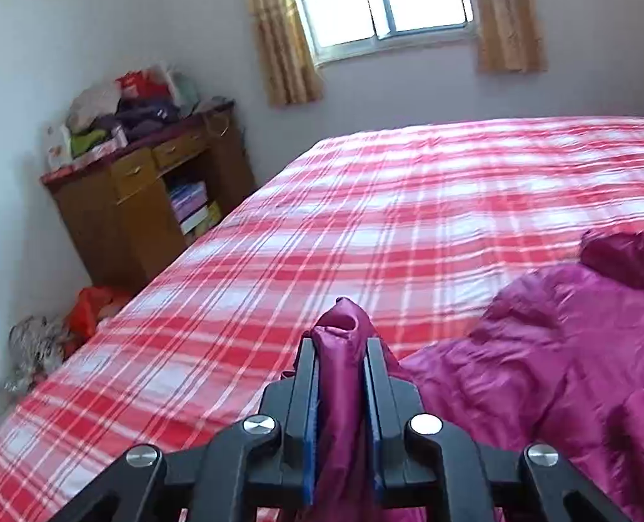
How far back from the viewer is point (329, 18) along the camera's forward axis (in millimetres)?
1971

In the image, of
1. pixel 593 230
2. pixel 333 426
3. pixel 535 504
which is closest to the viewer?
pixel 535 504

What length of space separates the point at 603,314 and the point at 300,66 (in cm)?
209.2

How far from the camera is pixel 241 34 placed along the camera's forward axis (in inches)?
81.13

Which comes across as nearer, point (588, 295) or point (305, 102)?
point (588, 295)

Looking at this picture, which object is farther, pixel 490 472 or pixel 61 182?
pixel 61 182

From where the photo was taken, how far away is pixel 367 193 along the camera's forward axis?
802mm

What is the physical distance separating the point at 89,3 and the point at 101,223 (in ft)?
4.88

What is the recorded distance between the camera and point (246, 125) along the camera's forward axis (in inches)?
93.49

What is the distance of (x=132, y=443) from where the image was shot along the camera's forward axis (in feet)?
1.09

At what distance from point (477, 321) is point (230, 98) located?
2.35 meters

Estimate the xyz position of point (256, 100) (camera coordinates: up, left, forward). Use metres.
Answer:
(1.011, 0.424, 2.271)

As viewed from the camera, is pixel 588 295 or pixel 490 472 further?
pixel 588 295

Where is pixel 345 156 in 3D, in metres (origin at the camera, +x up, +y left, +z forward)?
(0.310, -0.069, 1.113)

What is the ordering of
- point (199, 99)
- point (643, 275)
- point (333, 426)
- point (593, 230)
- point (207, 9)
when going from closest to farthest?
point (333, 426) → point (643, 275) → point (593, 230) → point (207, 9) → point (199, 99)

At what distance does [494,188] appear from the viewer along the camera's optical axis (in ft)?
2.20

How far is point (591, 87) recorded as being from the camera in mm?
1545

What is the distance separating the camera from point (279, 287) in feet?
1.80

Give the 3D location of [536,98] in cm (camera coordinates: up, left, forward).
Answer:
(87.4, -114.9, 171.1)

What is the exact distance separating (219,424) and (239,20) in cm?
237.8

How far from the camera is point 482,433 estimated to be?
8.97 inches

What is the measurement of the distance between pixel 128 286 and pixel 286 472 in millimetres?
1981

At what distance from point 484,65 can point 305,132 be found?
1.14 m
